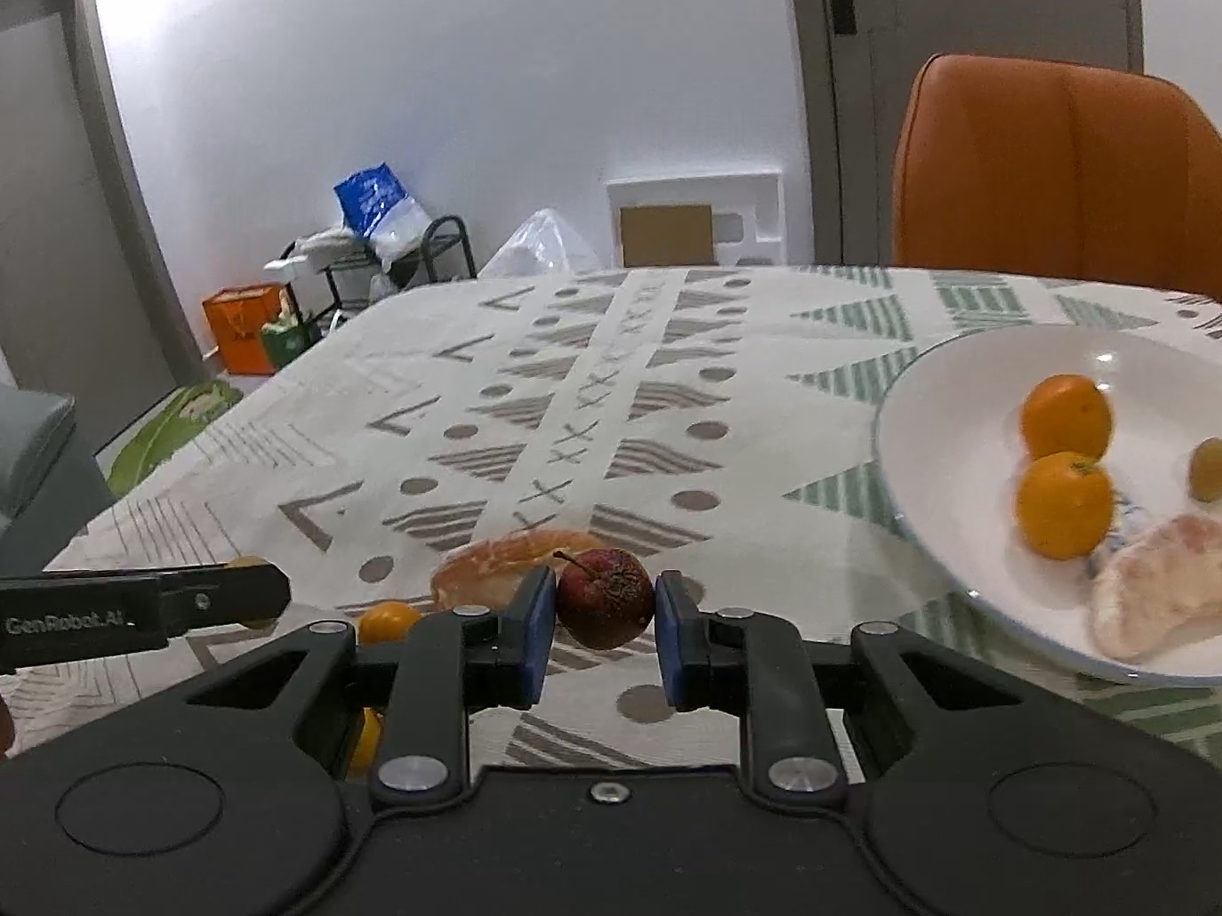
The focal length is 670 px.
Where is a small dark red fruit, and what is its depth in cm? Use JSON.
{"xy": [602, 592], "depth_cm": 12.7}
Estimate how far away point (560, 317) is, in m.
0.450
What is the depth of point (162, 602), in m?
0.130
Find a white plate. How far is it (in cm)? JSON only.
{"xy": [948, 444], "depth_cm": 24.1}
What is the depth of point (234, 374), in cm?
238.4
